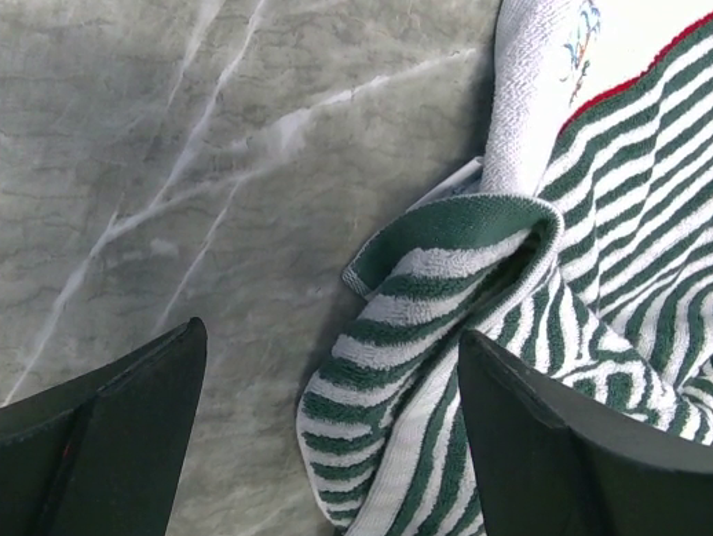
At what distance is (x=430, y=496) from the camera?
0.780 feet

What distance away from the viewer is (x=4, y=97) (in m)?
0.136

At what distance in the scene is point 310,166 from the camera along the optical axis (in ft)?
0.614

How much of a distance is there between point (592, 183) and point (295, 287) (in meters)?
0.157

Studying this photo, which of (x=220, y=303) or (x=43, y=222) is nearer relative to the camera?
(x=43, y=222)

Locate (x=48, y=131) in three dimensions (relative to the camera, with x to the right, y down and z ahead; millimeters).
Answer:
(-83, -37, 144)

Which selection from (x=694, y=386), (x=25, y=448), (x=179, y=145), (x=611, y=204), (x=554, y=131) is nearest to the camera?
(x=25, y=448)

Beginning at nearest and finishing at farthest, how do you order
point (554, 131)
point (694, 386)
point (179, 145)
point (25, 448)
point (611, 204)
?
1. point (25, 448)
2. point (179, 145)
3. point (554, 131)
4. point (611, 204)
5. point (694, 386)

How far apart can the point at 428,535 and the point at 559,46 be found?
220 millimetres

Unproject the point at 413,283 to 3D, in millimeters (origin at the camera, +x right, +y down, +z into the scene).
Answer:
(19, 5, 179)

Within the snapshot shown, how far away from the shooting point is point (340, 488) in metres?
0.225

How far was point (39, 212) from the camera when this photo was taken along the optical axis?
14.9cm

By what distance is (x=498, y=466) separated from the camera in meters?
0.109

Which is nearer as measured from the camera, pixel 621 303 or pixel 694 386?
pixel 621 303

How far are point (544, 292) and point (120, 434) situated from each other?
171 mm

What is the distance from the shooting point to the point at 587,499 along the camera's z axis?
0.224 ft

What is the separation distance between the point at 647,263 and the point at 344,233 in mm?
201

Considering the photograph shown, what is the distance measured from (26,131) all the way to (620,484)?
0.508 ft

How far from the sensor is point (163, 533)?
0.119m

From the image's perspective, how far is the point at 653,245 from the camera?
0.309 metres

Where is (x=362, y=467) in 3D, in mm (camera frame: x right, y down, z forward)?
(3, 81, 218)

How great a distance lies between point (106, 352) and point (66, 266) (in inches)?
1.25

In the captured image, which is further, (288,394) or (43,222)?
(288,394)
